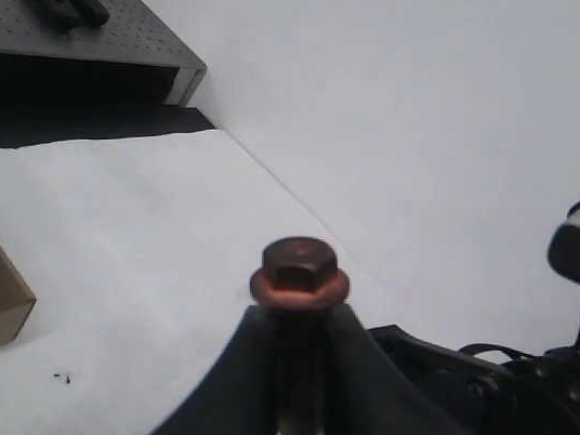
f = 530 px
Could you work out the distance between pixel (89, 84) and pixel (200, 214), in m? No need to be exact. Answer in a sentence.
The direct distance between pixel (89, 84) and pixel (200, 214) works out to 0.23 metres.
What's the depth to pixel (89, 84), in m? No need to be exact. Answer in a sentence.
The estimated depth of pixel (89, 84) from the camera is 0.70 metres.
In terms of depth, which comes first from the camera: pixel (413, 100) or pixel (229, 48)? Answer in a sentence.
In this photo, of pixel (413, 100) and pixel (229, 48), the one closer to the camera is pixel (413, 100).
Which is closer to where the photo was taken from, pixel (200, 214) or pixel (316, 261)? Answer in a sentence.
Comparing how far pixel (200, 214) and pixel (316, 261) are from the camera, the nearer is pixel (316, 261).
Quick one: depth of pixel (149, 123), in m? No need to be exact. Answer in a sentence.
Relative to the camera, pixel (149, 123) sits at a depth of 0.76 metres.
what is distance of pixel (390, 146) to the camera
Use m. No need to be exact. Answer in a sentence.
The image puts pixel (390, 146) at a depth of 0.73 metres.
